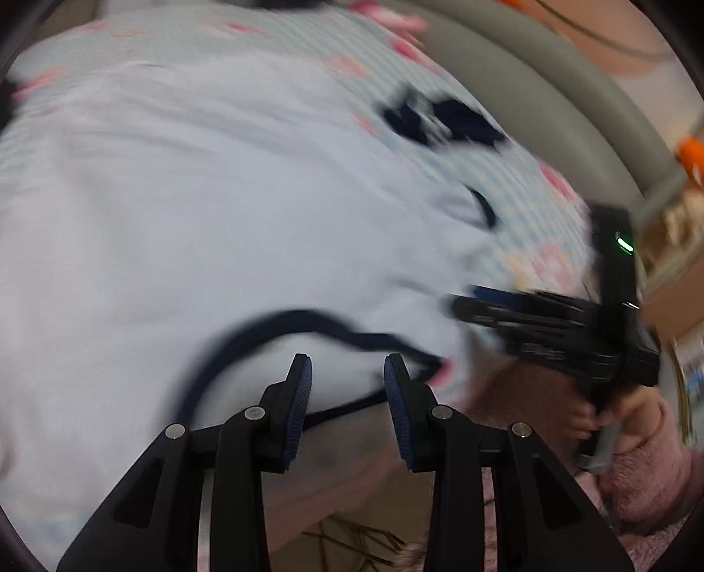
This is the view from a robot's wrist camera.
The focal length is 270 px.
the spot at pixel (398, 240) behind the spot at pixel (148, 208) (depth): 6.5 cm
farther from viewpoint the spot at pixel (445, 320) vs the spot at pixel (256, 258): the spot at pixel (445, 320)
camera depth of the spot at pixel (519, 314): 14.4 cm
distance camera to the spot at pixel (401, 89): 40.5 cm
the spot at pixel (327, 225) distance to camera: 16.8 cm
